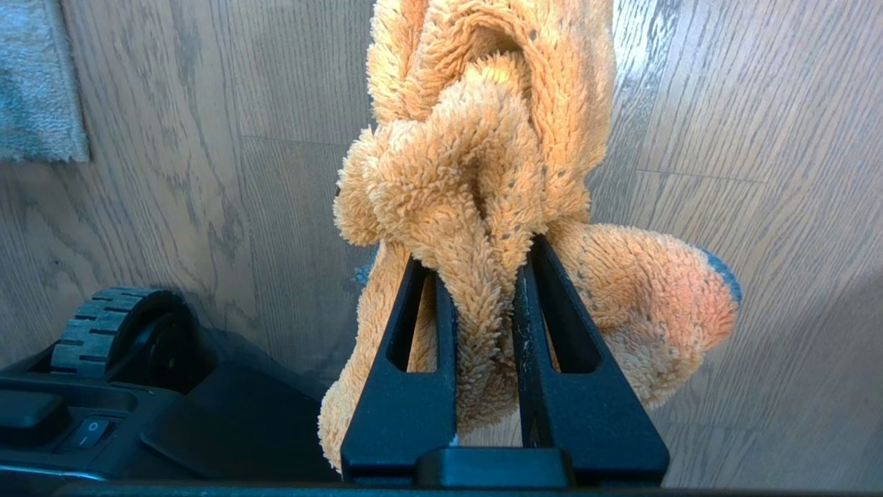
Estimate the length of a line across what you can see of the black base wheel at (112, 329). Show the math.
Actual size ≈ 6.3 cm
Edges: (91, 298), (127, 351)
Size in pixels = √((127 − 91)² + (351 − 298)²) = 64 px
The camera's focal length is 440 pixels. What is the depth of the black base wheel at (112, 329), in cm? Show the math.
Distance from the camera = focal length × actual size ÷ size in pixels = 440 × 6.3 ÷ 64 = 43.3 cm
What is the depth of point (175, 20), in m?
0.384
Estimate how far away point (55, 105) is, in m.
0.414
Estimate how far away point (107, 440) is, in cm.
30.6
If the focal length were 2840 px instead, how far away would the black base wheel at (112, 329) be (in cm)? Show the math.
Distance from the camera = focal length × actual size ÷ size in pixels = 2840 × 6.3 ÷ 64 = 279.6 cm
